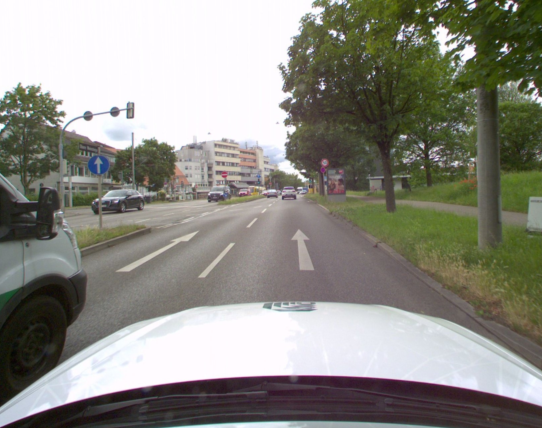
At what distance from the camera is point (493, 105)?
5517 millimetres

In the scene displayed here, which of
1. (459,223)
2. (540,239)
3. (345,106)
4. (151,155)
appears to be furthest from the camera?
(151,155)

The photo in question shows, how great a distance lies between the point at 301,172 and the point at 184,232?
139 feet

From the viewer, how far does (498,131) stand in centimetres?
564

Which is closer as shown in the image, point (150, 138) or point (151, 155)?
point (151, 155)

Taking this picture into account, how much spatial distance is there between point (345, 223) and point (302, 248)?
4594 mm

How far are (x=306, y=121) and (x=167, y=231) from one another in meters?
7.80

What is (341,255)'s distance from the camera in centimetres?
680

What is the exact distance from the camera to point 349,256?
21.3 ft

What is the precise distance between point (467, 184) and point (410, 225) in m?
11.6

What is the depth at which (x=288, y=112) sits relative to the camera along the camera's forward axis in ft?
40.2

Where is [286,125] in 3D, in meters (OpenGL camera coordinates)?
(0.74, 4.10, -14.79)

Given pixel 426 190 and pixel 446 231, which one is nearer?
pixel 446 231

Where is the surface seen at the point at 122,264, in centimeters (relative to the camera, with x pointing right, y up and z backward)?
(-287, -93, -654)

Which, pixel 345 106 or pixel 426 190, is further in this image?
pixel 426 190

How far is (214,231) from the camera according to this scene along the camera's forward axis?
10.5 metres

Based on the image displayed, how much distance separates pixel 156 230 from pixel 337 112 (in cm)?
799

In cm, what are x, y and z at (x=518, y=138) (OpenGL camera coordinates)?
(3104, 926, -3837)

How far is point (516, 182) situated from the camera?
14162mm

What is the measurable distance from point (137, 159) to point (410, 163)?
40.9 metres

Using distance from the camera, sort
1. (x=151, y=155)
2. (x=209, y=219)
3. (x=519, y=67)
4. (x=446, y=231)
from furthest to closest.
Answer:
(x=151, y=155), (x=209, y=219), (x=446, y=231), (x=519, y=67)

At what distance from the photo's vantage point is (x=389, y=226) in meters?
8.50

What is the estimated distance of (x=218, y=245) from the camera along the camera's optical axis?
321 inches
